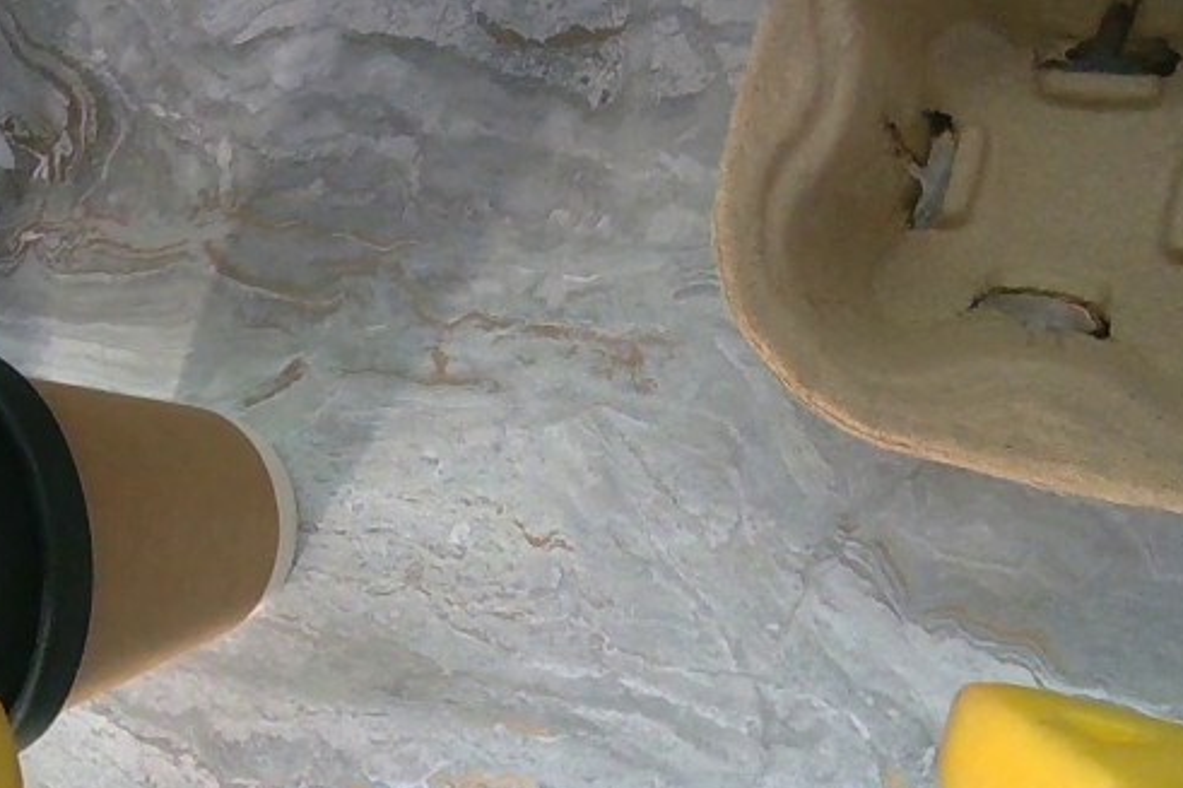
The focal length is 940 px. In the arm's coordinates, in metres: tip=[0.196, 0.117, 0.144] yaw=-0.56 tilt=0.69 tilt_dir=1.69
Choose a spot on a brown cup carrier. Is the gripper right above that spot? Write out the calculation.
Brown cup carrier: at (979, 210)
Spot straight below the gripper: (750, 578)
Gap right in the picture ≈ 0.048 m
Gap up in the picture ≈ 0.072 m
Picture right, in the arm's axes = (cos(yaw), sin(yaw)) = (cos(-0.56), sin(-0.56)) = (0.847, -0.531)
Picture up, in the arm's axes = (-sin(yaw), cos(yaw)) = (0.531, 0.847)
Move = gap right × picture right + gap up × picture up = 0.048 × (0.847, -0.531) + 0.072 × (0.531, 0.847) = (0.079, 0.035) m
New position = tip + move = (0.196, 0.117) + (0.079, 0.035) = (0.275, 0.152) m
Length of the move = √(0.079² + 0.035²) = 0.086 m
Lined up (within 0.02 m)? 0.086 ≥ 0.02, so no
